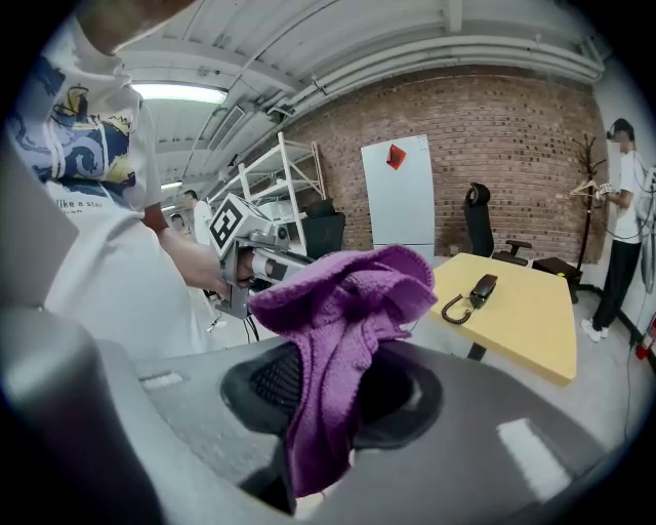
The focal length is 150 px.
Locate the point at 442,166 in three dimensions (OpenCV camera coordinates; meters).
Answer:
(1.136, -0.954, 1.259)

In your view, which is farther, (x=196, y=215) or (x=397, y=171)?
(x=196, y=215)

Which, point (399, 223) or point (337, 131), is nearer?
point (399, 223)

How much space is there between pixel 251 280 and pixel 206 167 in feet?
15.618

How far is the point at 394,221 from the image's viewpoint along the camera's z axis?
1.203 meters

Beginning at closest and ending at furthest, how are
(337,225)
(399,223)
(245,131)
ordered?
(399,223) → (337,225) → (245,131)

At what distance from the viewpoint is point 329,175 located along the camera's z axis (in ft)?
6.453

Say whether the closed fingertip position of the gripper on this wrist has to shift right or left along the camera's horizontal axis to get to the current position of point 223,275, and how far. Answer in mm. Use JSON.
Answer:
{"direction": "left", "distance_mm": 117}

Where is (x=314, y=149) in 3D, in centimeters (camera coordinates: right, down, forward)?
(-24.4, -148.4, 182.9)

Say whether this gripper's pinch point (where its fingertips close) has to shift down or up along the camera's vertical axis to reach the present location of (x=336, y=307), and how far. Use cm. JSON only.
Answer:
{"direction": "up", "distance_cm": 2.5}

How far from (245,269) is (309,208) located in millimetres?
1502

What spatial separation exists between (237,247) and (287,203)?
2128 mm

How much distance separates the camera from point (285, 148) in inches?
56.02

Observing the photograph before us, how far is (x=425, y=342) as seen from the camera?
1.003 m

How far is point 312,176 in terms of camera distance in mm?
2072

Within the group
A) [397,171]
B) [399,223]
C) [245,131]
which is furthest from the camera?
[245,131]

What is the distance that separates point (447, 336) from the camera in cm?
99.1

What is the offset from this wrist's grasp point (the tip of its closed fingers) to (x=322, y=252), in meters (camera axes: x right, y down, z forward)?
(-0.095, -0.118, 1.492)

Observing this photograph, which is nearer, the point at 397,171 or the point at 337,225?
the point at 397,171

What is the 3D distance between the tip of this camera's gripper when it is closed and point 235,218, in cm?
15.4

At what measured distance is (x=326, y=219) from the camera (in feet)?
5.005

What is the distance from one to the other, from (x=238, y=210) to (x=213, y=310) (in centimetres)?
254.5

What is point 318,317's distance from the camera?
0.087 metres

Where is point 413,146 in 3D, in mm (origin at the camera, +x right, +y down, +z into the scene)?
(591, -821, 902)

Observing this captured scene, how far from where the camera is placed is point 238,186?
100.06 inches

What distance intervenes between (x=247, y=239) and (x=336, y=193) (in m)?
2.051

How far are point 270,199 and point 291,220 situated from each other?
1026mm
